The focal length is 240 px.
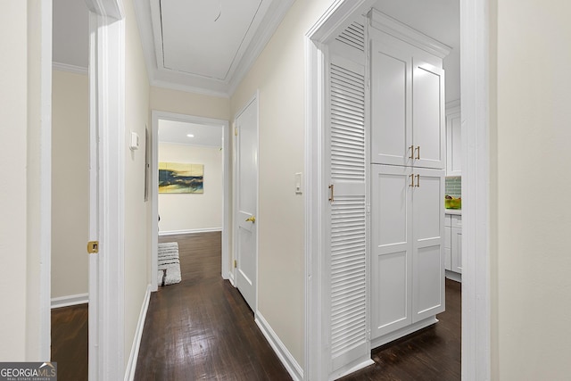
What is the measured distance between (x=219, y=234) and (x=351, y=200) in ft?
18.7

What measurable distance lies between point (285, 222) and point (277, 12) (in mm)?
1566

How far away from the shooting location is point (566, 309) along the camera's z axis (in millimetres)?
511

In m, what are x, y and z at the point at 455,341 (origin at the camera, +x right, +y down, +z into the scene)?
(1.42, 1.26, 1.98)

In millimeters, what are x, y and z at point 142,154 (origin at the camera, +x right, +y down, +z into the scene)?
(-1300, -324, 2146)

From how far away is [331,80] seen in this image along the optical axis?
1.52 meters

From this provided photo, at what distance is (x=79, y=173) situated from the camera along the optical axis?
107 inches

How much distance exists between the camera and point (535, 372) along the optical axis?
0.56m

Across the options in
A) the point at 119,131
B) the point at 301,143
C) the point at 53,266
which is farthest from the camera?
the point at 53,266

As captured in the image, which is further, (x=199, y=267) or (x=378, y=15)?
(x=199, y=267)

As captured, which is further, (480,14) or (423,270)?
(423,270)

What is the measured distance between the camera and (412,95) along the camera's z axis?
2.03 m

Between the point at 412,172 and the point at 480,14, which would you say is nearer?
the point at 480,14

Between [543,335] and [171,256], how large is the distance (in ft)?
15.2

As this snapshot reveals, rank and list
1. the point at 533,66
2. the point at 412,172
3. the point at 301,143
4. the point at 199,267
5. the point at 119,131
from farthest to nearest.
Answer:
the point at 199,267
the point at 412,172
the point at 301,143
the point at 119,131
the point at 533,66

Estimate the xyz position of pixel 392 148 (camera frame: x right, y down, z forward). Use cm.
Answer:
(86, -34, 190)

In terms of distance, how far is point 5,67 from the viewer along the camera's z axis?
1.32 ft

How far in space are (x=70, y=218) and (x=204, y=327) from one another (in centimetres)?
202

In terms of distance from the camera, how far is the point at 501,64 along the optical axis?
604 mm

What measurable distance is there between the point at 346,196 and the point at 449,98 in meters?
3.08

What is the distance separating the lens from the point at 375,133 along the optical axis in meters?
1.80

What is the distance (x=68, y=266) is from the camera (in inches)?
106

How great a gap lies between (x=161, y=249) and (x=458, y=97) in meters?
5.74
